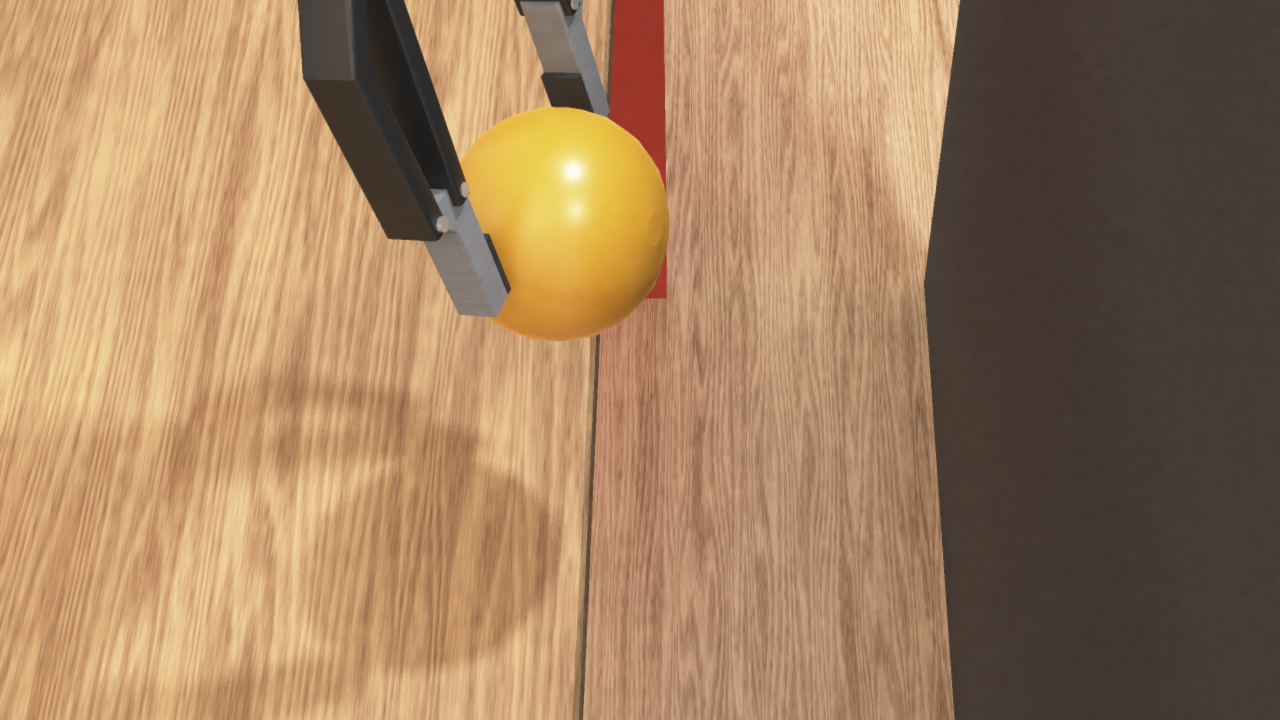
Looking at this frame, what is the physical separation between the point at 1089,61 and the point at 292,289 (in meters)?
0.45

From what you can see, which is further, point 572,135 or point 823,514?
point 823,514

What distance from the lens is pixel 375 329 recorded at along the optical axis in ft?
2.89

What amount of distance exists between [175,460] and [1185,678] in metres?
0.40

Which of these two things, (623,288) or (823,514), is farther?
(823,514)

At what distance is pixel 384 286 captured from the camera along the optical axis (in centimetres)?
89.3

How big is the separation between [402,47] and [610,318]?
12.6 cm

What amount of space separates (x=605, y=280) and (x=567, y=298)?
0.042 feet

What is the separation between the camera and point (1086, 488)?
1124mm

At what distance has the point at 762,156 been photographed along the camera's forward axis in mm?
2056

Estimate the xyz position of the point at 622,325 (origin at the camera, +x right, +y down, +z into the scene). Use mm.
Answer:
(-15, -29, 1937)

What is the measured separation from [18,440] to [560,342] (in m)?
0.21

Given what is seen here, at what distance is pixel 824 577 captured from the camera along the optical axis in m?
1.78

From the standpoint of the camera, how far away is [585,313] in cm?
69.5

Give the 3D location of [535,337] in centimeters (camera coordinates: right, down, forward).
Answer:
(-3.3, -0.7, 71.1)

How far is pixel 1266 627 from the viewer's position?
0.76 metres

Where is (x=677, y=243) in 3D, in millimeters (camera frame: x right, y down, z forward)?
(33, -102, 1993)

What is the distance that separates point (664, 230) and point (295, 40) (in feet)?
1.07

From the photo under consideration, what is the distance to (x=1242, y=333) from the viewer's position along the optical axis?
0.80 m

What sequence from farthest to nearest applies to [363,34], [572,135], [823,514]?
[823,514] → [572,135] → [363,34]

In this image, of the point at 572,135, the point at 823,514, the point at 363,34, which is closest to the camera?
the point at 363,34

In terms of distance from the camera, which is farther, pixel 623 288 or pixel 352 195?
pixel 352 195

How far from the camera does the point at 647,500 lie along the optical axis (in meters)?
1.82
